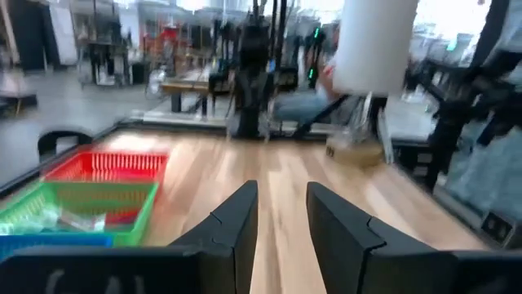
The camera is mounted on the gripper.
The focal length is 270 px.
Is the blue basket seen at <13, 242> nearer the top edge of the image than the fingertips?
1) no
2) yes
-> 1
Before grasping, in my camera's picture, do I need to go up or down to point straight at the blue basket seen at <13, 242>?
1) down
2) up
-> 1
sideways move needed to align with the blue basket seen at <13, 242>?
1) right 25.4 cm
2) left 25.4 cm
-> 2
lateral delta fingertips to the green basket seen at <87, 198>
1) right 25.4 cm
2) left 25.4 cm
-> 2
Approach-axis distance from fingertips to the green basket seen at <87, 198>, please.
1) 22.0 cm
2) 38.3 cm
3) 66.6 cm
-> 1
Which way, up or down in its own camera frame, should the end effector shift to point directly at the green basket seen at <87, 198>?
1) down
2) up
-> 1
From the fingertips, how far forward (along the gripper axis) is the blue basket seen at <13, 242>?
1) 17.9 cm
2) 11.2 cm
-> 2
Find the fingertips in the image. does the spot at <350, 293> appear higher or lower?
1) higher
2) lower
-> 2
